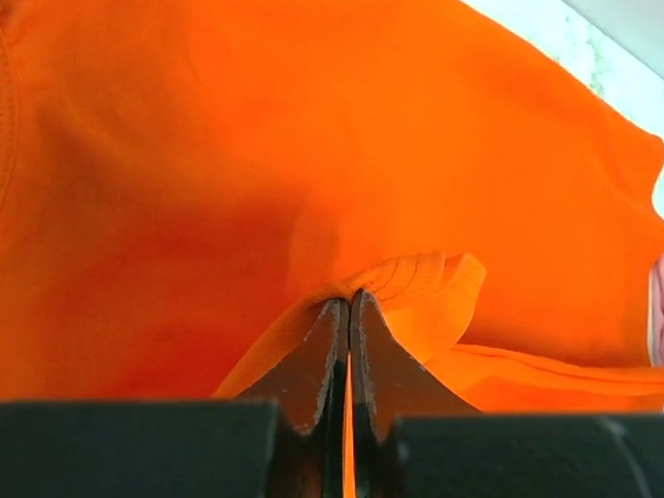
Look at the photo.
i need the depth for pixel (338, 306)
13.3 cm

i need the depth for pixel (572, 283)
45.1 cm

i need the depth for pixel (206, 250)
25.8 cm

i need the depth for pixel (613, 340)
49.2 cm

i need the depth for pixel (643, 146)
52.0 cm

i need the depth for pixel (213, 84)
26.2 cm

